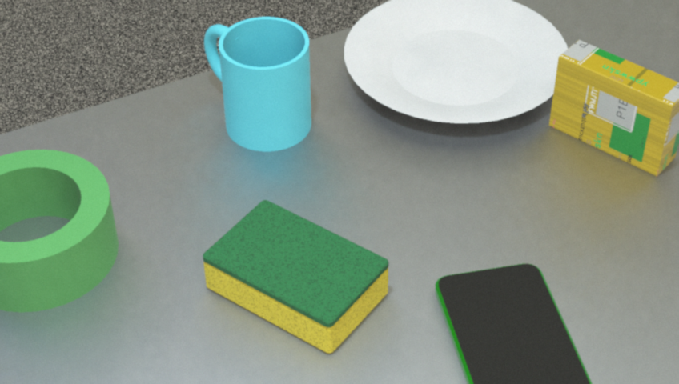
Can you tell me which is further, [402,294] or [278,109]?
[278,109]

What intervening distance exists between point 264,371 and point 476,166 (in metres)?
0.254

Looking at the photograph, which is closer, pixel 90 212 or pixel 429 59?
pixel 90 212

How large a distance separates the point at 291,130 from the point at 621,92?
0.825ft

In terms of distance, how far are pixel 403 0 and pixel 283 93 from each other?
0.209 metres

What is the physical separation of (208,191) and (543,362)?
0.947ft

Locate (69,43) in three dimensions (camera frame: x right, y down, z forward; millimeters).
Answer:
(-575, -316, 2623)

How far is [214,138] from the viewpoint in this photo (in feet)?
3.199

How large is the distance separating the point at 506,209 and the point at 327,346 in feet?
0.628

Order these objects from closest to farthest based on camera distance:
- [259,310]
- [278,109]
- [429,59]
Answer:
[259,310], [278,109], [429,59]

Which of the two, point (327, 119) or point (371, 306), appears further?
point (327, 119)

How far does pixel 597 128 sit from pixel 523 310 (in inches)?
7.61

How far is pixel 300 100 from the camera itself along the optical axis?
0.946m

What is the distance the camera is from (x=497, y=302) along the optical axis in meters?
0.833

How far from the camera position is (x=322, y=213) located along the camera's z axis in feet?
2.989

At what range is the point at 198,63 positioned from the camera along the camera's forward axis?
2.567 m

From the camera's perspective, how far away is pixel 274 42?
3.188 feet

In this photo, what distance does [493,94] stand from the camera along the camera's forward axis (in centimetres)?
100.8

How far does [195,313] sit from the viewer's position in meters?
0.839

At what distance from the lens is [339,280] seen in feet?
2.678

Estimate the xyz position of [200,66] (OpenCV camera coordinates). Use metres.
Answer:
(-0.288, -0.260, 2.559)

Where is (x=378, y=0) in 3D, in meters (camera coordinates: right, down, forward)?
(0.086, -0.425, 2.736)

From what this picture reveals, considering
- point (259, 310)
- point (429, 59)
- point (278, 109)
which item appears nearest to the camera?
point (259, 310)
